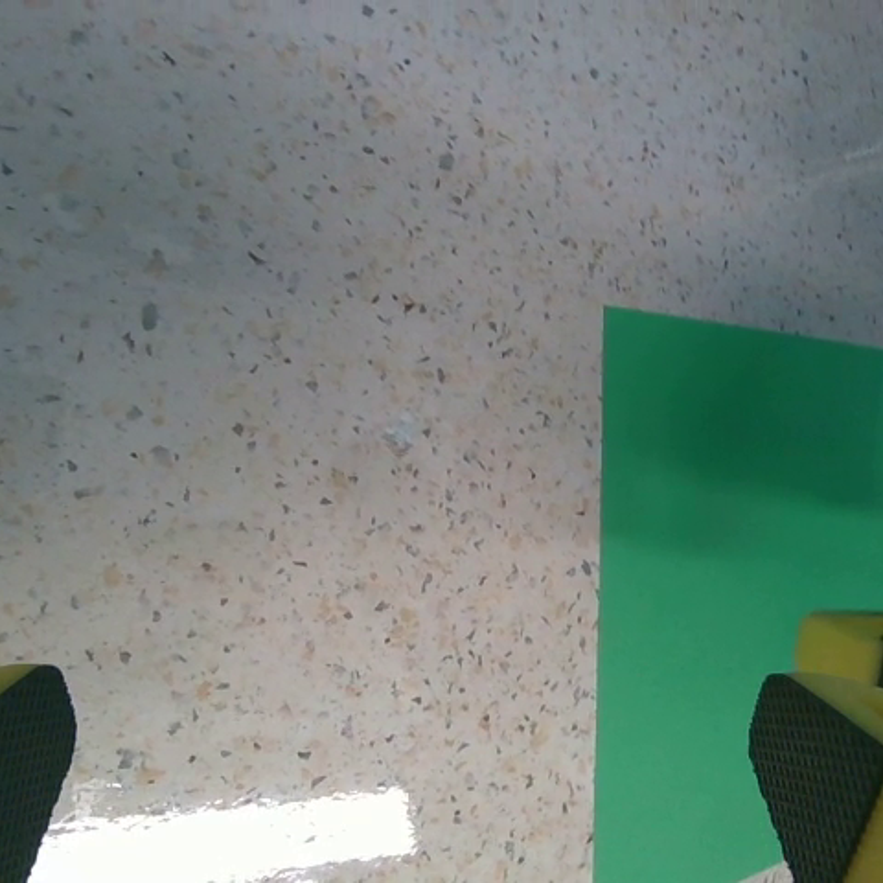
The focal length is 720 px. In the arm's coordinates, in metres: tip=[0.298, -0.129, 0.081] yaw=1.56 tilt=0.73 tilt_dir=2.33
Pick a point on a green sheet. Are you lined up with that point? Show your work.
Green sheet: pixel (762, 451)
Spot straight below the gripper: (233, 601)
Gap right in the picture ≈ 0.188 m
Gap up in the picture ≈ 0.031 m
Picture right, in the arm's axes = (cos(yaw), sin(yaw)) = (cos(1.56), sin(1.56)) = (0.011, 1.000)
Picture up, in the arm's axes = (-sin(yaw), cos(yaw)) = (-1.000, 0.011)
Move = gap right * picture right + gap up * picture up = 0.188 * (0.011, 1.000) + 0.031 * (-1.000, 0.011) = (-0.029, 0.188) m
New position = tip + move = (0.298, -0.129) + (-0.029, 0.188) = (0.269, 0.059) m
Length of the move = sqrt((-0.029)^2 + 0.188^2) = 0.190 m
Lined up (within 0.02 m)? 0.190 >= 0.02, so no
